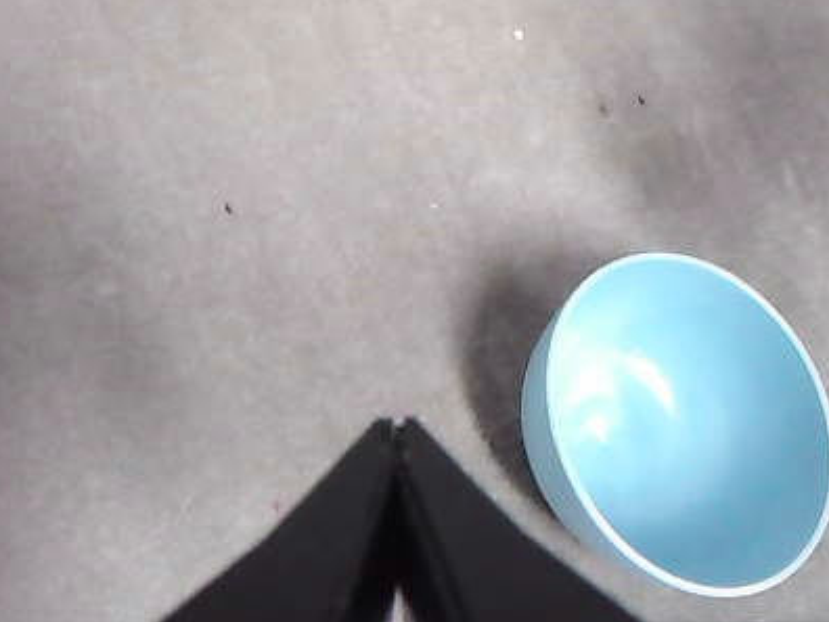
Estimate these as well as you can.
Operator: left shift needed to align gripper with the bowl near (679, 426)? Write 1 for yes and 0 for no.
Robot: 0
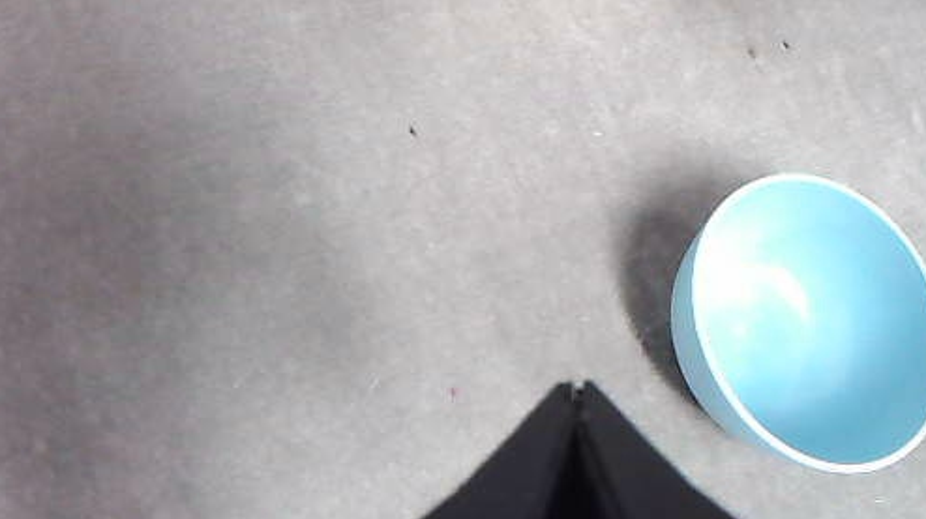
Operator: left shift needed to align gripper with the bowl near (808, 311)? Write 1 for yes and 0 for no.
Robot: 0
